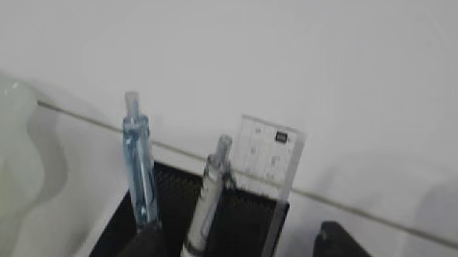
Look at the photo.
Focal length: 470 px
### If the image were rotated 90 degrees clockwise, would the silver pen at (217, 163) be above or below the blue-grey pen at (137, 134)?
below

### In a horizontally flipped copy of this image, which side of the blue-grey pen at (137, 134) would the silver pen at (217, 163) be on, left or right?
left

